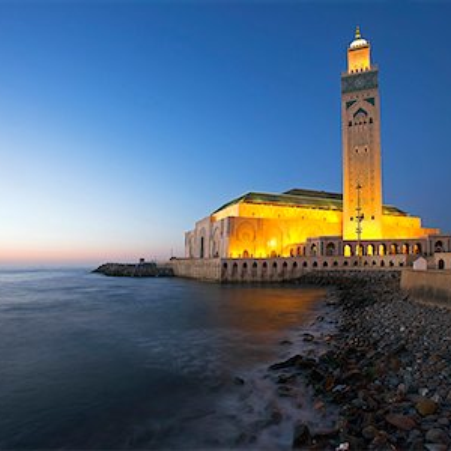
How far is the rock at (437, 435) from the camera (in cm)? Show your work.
Edge pixels: (425, 436), (446, 437)
Actual span ≈ 32.5 cm
Span in the image = √((446 - 425)² + (437 - 436)²) = 21 px
Focal length ≈ 360 px
Depth = focal length · actual span / span in the image = 360 · 32.5 / 21 = 557.1 cm
